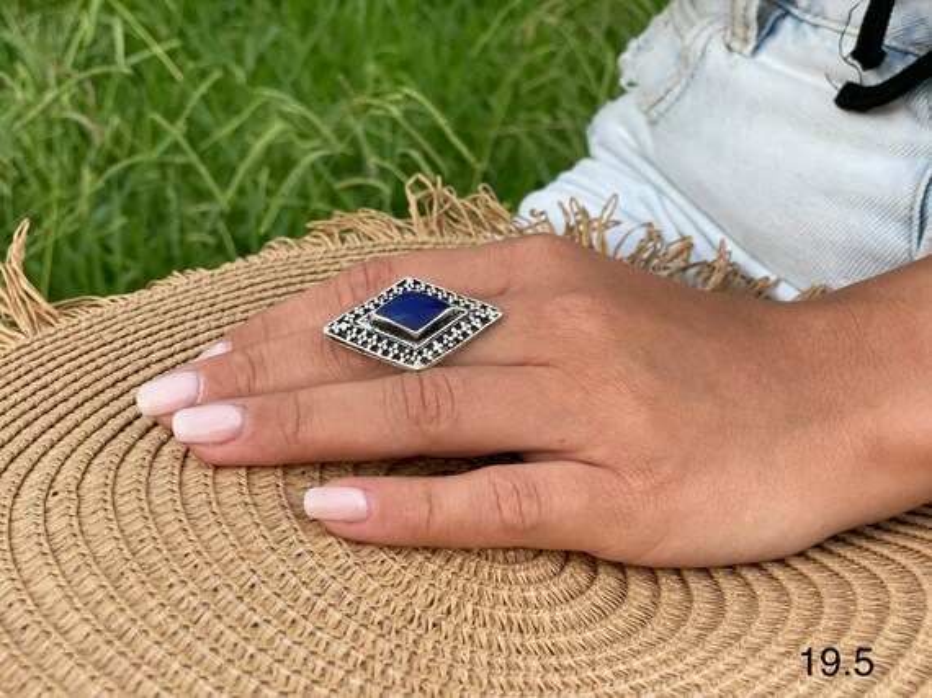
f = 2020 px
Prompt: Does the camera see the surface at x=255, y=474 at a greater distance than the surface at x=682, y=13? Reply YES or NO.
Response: NO

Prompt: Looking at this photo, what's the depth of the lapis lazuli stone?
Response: 43.7 cm

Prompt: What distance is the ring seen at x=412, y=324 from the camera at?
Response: 43.5 cm

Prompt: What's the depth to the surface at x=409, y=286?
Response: 45.0 cm

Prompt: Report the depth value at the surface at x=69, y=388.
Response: 46.6 cm

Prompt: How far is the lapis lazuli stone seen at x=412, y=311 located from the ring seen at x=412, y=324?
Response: 0.4 cm

